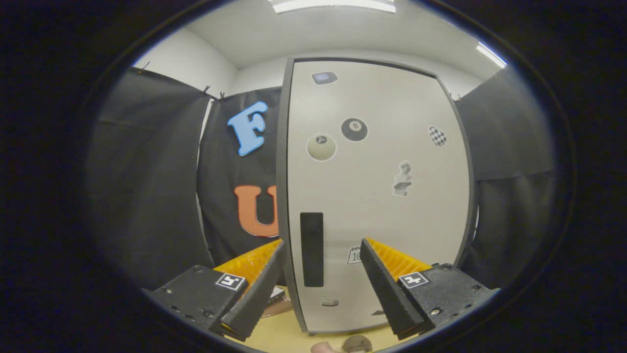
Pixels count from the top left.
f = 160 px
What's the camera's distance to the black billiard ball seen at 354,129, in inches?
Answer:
9.4 inches
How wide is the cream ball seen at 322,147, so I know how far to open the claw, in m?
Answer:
0.046 metres
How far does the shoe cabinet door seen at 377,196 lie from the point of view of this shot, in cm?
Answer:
23.3 centimetres
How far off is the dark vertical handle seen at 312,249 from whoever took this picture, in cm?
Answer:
23.1 centimetres
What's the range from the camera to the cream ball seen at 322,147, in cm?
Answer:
24.0 centimetres
